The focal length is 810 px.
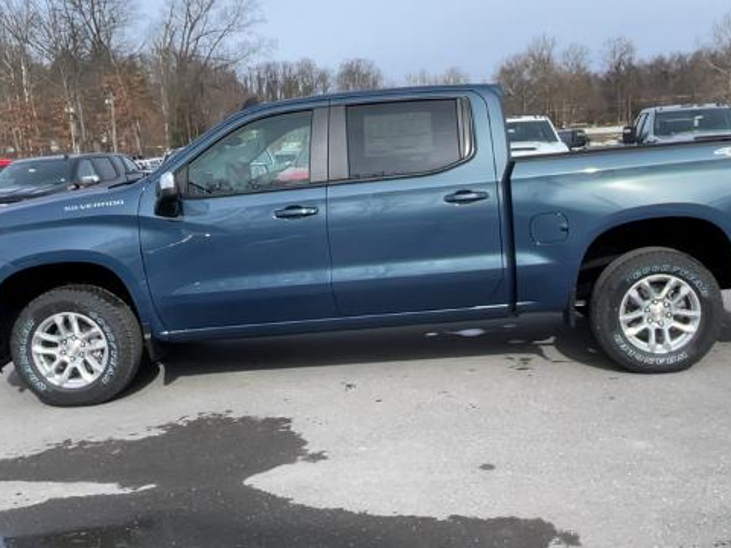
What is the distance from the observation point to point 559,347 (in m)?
6.17

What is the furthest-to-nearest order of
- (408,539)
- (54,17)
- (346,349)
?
(54,17), (346,349), (408,539)

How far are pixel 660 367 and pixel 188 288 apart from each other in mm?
3168

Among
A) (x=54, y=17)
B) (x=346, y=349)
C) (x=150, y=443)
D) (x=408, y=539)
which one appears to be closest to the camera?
(x=408, y=539)

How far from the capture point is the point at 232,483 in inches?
164

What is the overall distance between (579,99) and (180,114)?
122ft

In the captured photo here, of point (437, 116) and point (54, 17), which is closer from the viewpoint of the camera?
point (437, 116)

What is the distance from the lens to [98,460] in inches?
181

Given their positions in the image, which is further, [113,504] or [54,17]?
[54,17]

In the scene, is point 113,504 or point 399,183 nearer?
point 113,504

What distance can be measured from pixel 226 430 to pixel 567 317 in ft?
7.79

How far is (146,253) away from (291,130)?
1.24m

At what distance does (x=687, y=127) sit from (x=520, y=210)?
11.3 m

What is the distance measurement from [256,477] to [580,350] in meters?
2.90

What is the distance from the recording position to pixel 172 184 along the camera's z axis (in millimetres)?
5171

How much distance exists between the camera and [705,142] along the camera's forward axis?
5197 millimetres

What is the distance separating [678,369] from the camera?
210 inches

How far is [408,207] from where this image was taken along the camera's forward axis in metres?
5.15

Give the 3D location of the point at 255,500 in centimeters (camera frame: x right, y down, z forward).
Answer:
(-54, 110, 396)

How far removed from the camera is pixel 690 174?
16.7ft

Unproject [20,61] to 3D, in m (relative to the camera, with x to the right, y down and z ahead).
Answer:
(-25.31, -15.62, 60.66)

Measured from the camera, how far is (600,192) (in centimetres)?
509

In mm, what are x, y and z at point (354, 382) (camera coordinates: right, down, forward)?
(-78, 759, 5632)
